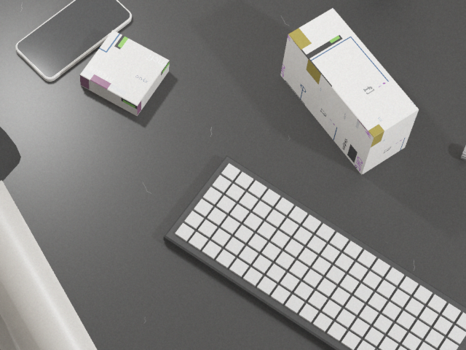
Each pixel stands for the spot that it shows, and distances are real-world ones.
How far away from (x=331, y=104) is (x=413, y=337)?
0.29 meters

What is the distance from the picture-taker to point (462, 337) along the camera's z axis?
5.431 feet

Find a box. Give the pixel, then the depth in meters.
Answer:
(348, 90), 1.694 meters

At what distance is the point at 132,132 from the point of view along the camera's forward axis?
1.76 meters

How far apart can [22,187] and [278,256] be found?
0.31m

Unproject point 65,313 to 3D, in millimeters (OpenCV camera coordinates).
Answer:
(-135, 111, 1184)

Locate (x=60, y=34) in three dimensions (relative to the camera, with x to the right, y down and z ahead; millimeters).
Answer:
(-213, -173, 1807)

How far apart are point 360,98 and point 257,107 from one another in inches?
6.01

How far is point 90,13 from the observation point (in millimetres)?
1823

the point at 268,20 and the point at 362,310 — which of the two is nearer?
the point at 362,310

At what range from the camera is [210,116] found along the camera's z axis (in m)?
1.78

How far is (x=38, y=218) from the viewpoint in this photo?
170.5 cm

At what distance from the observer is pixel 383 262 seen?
169.0cm

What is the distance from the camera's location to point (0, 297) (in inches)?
46.03

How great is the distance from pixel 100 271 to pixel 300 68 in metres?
0.34

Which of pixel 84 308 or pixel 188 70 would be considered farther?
pixel 188 70

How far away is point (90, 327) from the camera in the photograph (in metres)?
1.65
